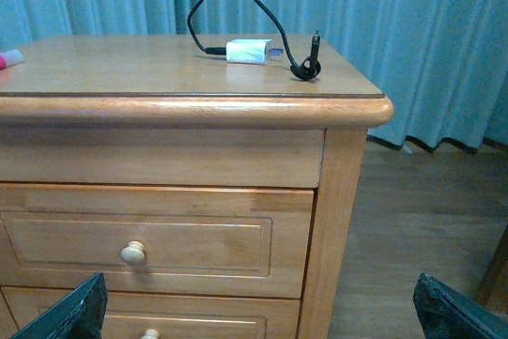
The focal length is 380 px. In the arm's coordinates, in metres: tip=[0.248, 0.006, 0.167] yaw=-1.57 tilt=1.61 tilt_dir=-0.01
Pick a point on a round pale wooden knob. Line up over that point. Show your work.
Round pale wooden knob: at (133, 254)
Spot straight below the gripper: below the picture
Error right in the picture ≈ -0.108 m
Error up in the picture ≈ 0.248 m
Picture right, in the arm's axes = (cos(yaw), sin(yaw)) = (cos(-1.57), sin(-1.57)) = (0.001, -1.000)
Picture up, in the arm's axes = (-sin(yaw), cos(yaw)) = (1.000, 0.001)
Move = error right × picture right + error up × picture up = -0.108 × (0.001, -1.000) + 0.248 × (1.000, 0.001) = (0.248, 0.108) m
New position = tip + move = (0.248, 0.006) + (0.248, 0.108) = (0.496, 0.114) m
Length of the move = √(0.248² + 0.108²) = 0.270 m
Lined up before moving (within 0.02 m)? 0.270 ≥ 0.02, so no
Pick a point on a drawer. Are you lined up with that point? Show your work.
Drawer: at (210, 241)
Spot straight below the gripper: below the picture
Error right in the picture ≈ -0.026 m
Error up in the picture ≈ 0.254 m
Picture right, in the arm's axes = (cos(yaw), sin(yaw)) = (cos(-1.57), sin(-1.57)) = (0.001, -1.000)
Picture up, in the arm's axes = (-sin(yaw), cos(yaw)) = (1.000, 0.001)
Move = error right × picture right + error up × picture up = -0.026 × (0.001, -1.000) + 0.254 × (1.000, 0.001) = (0.254, 0.026) m
New position = tip + move = (0.248, 0.006) + (0.254, 0.026) = (0.502, 0.032) m
Length of the move = √(0.254² + 0.026²) = 0.255 m
Lined up (within 0.02 m)? 0.255 ≥ 0.02, so no
